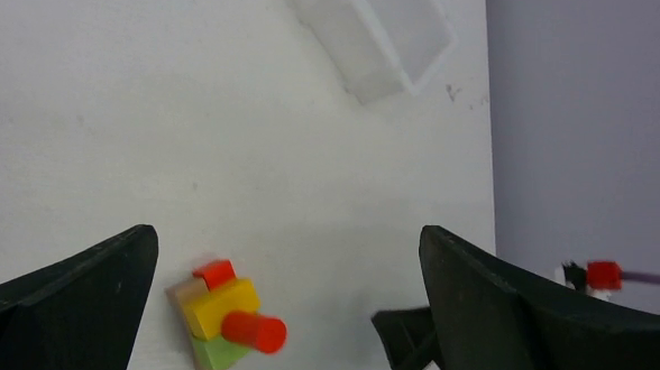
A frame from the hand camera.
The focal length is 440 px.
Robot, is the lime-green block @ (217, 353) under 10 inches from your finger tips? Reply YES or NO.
YES
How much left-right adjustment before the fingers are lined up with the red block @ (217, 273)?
2.5 inches left
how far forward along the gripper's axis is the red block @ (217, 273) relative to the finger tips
around 3.9 inches
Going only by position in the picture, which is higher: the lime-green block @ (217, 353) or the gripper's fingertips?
the gripper's fingertips
